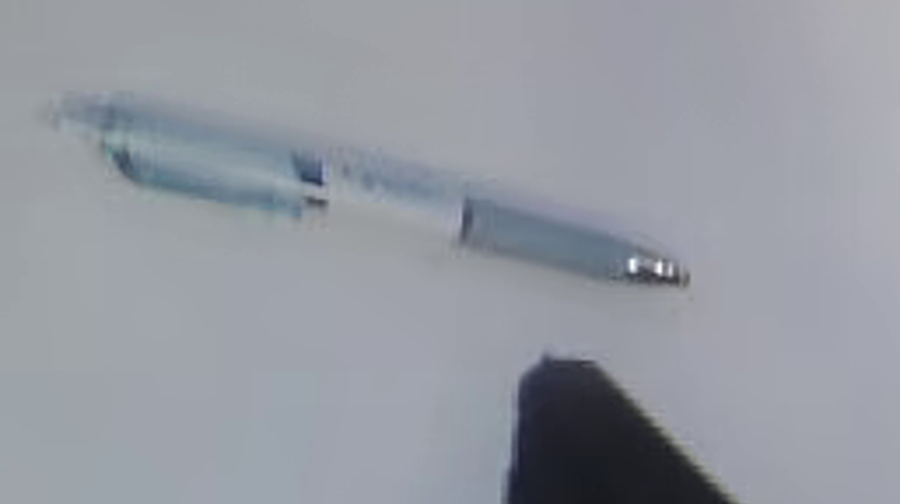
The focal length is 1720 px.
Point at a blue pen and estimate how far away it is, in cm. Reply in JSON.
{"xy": [376, 201], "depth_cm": 39.0}
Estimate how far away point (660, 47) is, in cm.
40.5
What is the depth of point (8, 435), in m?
0.381
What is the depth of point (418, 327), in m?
0.394
